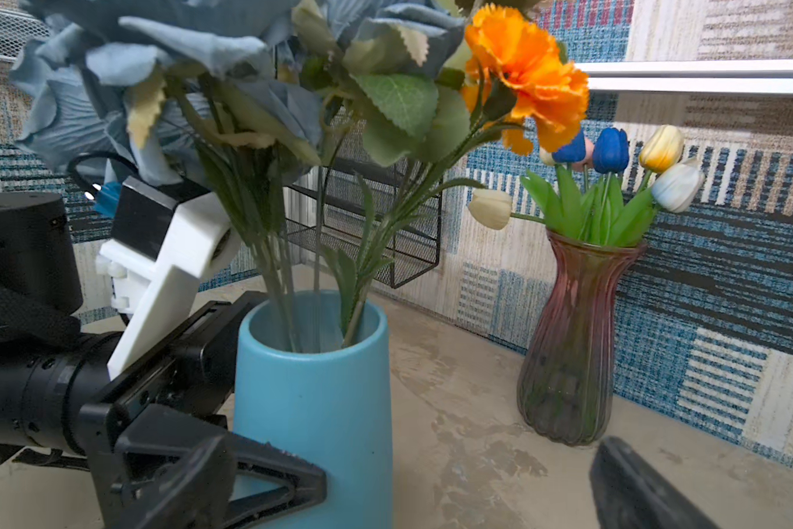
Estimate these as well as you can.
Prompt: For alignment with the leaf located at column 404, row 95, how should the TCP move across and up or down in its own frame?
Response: Move 1 millimetre to the left and 69 millimetres up.

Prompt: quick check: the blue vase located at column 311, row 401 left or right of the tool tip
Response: Easy: left.

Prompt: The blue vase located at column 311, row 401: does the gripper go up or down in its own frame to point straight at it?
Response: Move the gripper down.

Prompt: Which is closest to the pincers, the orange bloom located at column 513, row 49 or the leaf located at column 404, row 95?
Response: The leaf.

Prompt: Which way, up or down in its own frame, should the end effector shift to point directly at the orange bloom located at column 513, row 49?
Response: Move up.

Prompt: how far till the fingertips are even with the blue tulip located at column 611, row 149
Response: 344 millimetres.

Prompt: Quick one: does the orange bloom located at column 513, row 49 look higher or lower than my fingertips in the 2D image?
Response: In the 2D image, the orange bloom located at column 513, row 49 appears higher than the fingertips.

